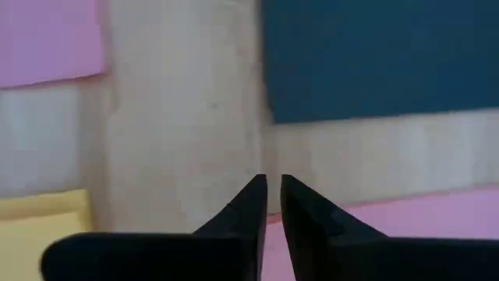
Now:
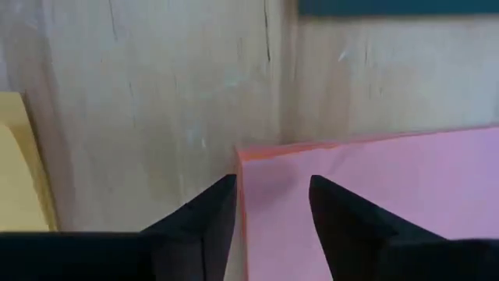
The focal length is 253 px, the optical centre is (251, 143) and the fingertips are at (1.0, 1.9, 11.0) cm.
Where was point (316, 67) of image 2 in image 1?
[286, 159]
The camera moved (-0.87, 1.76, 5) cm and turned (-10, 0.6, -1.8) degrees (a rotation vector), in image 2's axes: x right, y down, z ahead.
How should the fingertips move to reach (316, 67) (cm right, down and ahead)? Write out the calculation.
Same point in image 1: (286, 159)
Lens distortion: small
With the camera's turn undone = (286, 159) rotated by (10, -0.6, 1.8) degrees = (284, 116)
Shift in y = 116 - 67 = 49 px
Pixels from centre = 116 - 143 = -27 px
Depth = (focal length * move down - pixels from centre * move ahead) / shift = (253 * 1.76 - (-27) * 5) / 49 = (445.28 - (-135)) / 49 = 580.28 / 49 = 11.8 cm
Right of the camera = (x - centre x) * depth / focal length = (316 - 251) * 11.8 / 253 = 3.0 cm
Down from the camera = (y - centre y) * depth / focal length = (67 - 143) * 11.8 / 253 = -3.5 cm
Offset = (right, down, depth) - fingertips = (3.0, -3.5, 11.8) - (1.0, 1.9, 11.0) = (2.0, -5.4, 0.8) cm
Between the fingers? no
